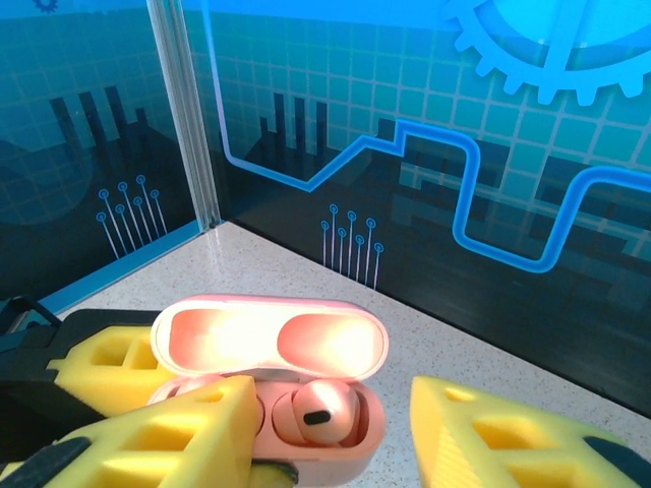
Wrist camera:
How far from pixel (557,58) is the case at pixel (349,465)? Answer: ~43.7 centimeters
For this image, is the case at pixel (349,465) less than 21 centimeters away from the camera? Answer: Yes.
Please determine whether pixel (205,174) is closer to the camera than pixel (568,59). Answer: No.
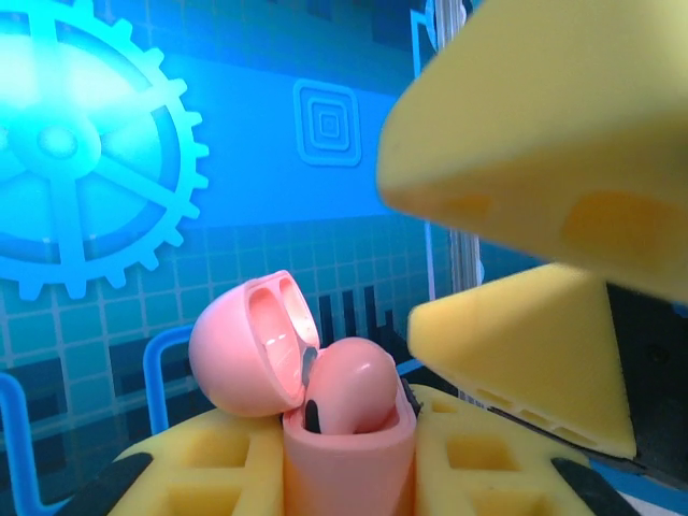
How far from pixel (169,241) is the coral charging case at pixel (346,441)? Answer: ~43.2 centimeters
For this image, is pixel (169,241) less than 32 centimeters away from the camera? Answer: No.
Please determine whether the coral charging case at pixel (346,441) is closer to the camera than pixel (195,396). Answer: Yes.
